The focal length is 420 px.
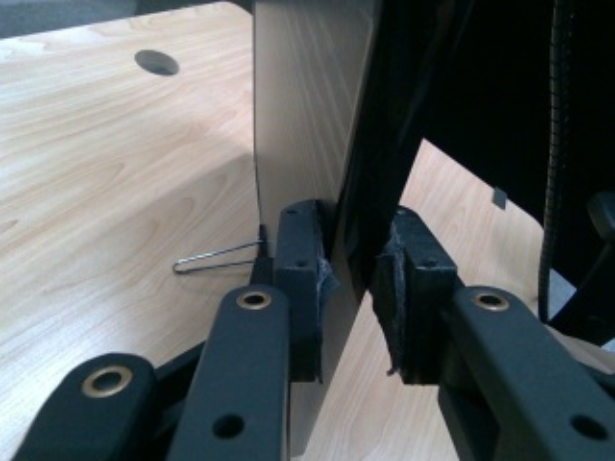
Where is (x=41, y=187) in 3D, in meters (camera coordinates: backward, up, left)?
(-0.307, 0.032, 0.200)

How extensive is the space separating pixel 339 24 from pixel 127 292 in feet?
0.825

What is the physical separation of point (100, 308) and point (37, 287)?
4.1cm

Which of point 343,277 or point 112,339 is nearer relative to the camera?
point 343,277

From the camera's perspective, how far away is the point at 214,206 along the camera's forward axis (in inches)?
14.44

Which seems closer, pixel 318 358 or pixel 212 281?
pixel 318 358

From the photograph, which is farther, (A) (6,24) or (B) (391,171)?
(A) (6,24)

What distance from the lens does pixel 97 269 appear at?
0.934 ft

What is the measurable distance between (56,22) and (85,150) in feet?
4.838

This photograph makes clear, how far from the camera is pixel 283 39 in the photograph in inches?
7.53

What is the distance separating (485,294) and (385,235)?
2.5 centimetres

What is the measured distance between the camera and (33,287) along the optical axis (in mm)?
260

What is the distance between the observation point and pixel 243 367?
58mm

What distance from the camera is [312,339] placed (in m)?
0.079

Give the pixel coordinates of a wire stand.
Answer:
(220, 258)

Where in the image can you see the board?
(310, 116)

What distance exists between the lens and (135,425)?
0.174ft

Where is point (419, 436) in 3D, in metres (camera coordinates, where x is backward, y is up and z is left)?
(-0.308, -0.153, -0.083)

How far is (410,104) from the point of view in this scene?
74 mm
